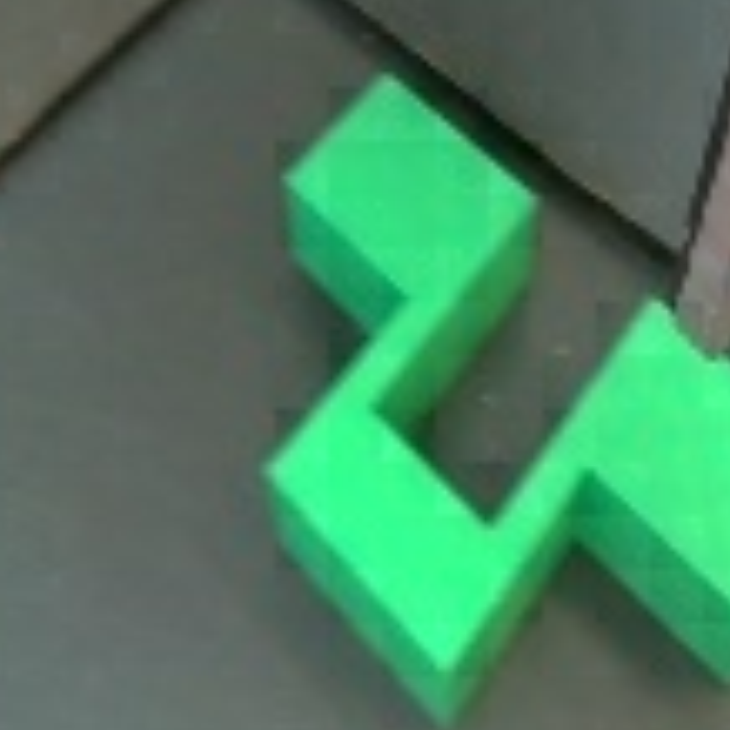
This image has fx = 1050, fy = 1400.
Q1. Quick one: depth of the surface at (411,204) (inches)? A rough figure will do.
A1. about 12 inches

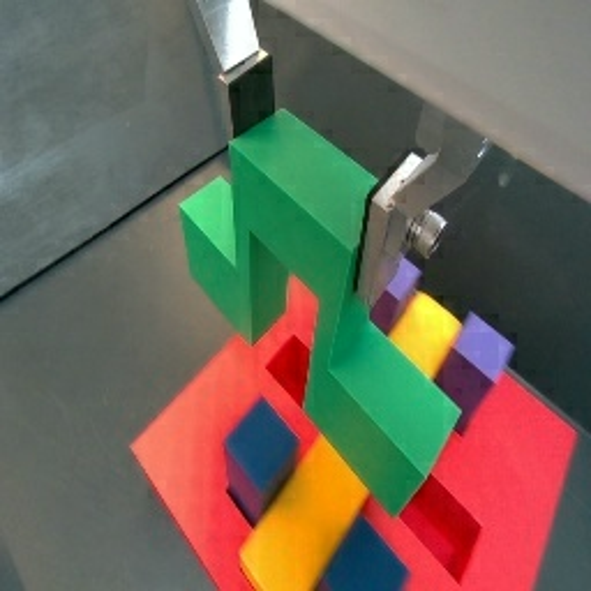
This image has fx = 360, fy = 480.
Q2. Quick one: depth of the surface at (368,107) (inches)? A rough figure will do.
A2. about 15 inches

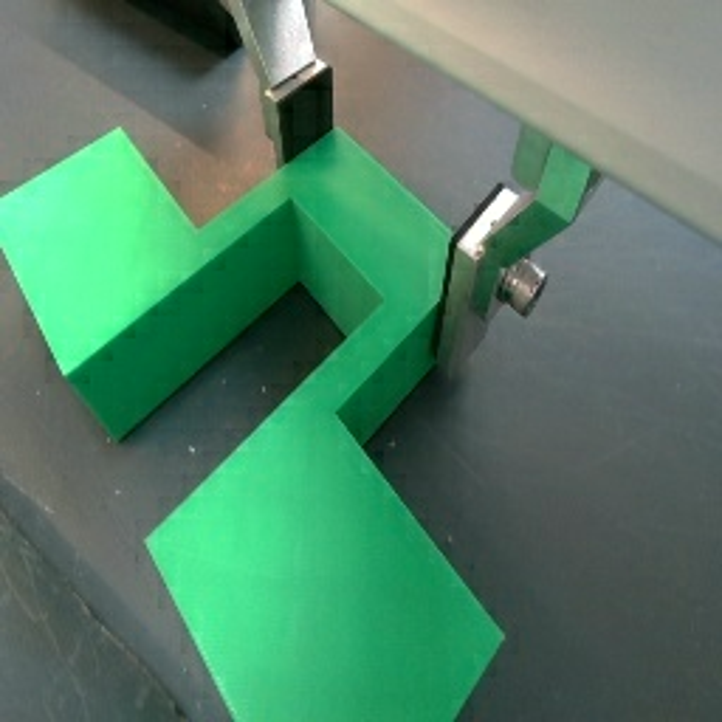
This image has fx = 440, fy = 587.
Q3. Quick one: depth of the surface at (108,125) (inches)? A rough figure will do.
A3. about 8 inches

